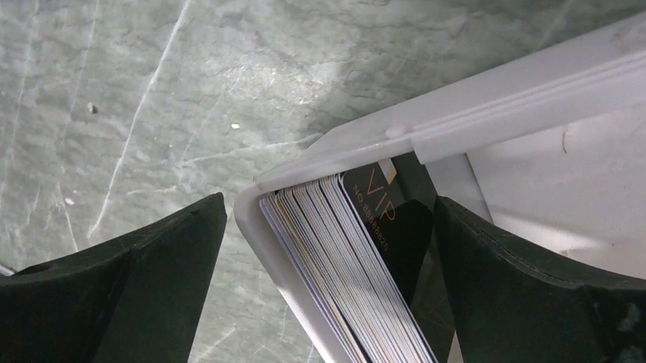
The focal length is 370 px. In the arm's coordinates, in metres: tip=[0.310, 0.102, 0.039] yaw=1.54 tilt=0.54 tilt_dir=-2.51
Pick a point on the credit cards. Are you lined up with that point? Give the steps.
Credit cards: at (348, 287)
Spot straight below the gripper: (326, 204)
Error right in the picture ≈ 0.019 m
Error up in the picture ≈ -0.009 m
Picture right, in the arm's axes = (cos(yaw), sin(yaw)) = (cos(1.54), sin(1.54)) = (0.031, 1.000)
Picture up, in the arm's axes = (-sin(yaw), cos(yaw)) = (-1.000, 0.031)
Move = error right · picture right + error up · picture up = 0.019 · (0.031, 1.000) + (-0.009) · (-1.000, 0.031) = (0.010, 0.019) m
New position = tip + move = (0.310, 0.102) + (0.010, 0.019) = (0.320, 0.121) m
Length of the move = √(0.010² + 0.019²) = 0.021 m
Lined up (within 0.02 m)? 0.021 ≥ 0.02, so no
